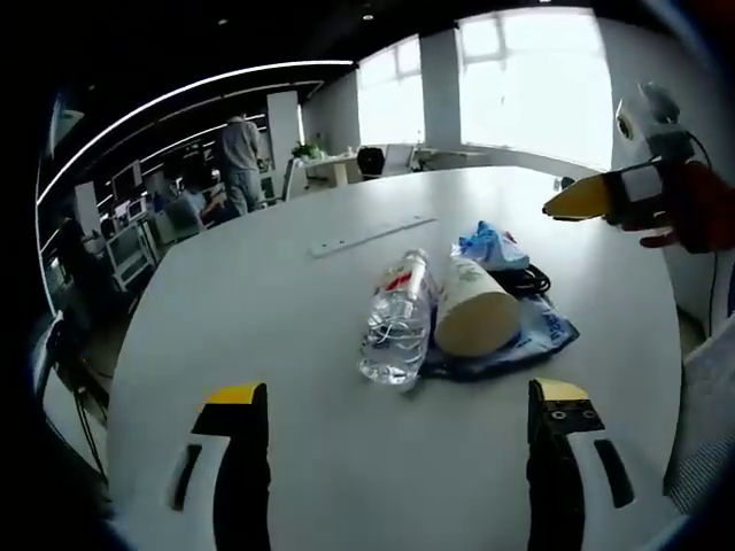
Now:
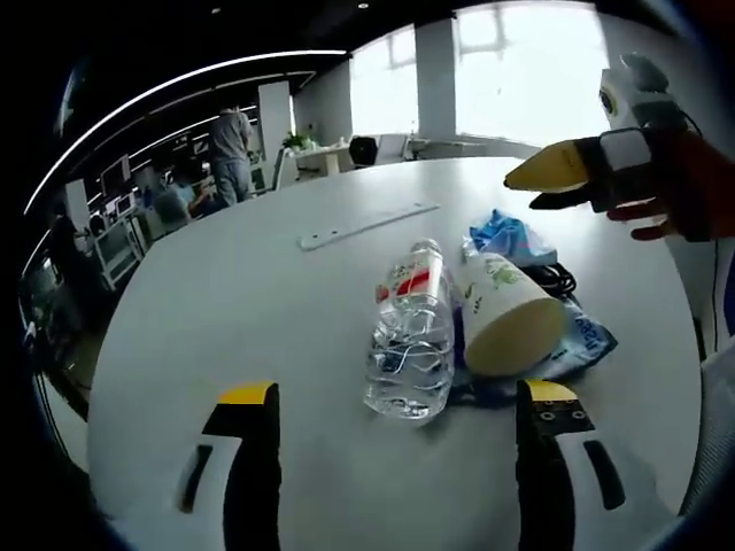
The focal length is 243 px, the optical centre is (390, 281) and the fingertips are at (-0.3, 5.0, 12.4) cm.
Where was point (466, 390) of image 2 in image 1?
[439, 366]
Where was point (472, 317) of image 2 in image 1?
[440, 309]
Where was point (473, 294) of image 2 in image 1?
[444, 291]
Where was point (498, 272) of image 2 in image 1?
[465, 273]
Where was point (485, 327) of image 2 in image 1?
[445, 316]
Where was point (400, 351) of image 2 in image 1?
[387, 333]
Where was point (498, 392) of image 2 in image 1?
[468, 370]
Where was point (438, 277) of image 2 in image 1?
[419, 278]
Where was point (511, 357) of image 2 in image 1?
[473, 342]
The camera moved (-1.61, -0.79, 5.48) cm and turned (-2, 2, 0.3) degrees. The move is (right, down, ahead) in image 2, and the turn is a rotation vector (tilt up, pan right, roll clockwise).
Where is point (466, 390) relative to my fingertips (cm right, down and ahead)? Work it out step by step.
Match in image 1: (439, 366)
Lens distortion: too large to triangulate
Depth ≈ 15.2 cm
Right of the camera ≈ 5.3 cm
Down from the camera ≈ 7.6 cm
From the fingertips = (right, down, depth) − fingertips = (5.3, 7.6, 15.2) − (-0.3, 5.0, 12.4) = (5.6, 2.6, 2.8) cm
Is that point where the fingertips would close? no
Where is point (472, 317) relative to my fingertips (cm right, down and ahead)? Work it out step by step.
Match in image 1: (440, 309)
Lens distortion: small
Corrected for the turn = (440, 309) rotated by (2, -2, -0.3) degrees = (431, 300)
Parallax in x = 431 − 472 = -41 px
Pixels from centre = 431 − 390 = 41 px
Depth = (focal length × move right − pixels from centre × move ahead) / parallax = (243 × (-1.61) − 41 × 5.48) / (-41) = (-391.23 − 224.68) / (-41) = -615.91 / (-41) = 15.0 cm
Right of the camera ≈ 5.3 cm
Down from the camera ≈ 2.3 cm
From the fingertips = (right, down, depth) − fingertips = (5.3, 2.3, 15.0) − (-0.3, 5.0, 12.4) = (5.6, -2.7, 2.6) cm
Is that point where the fingertips would close? no
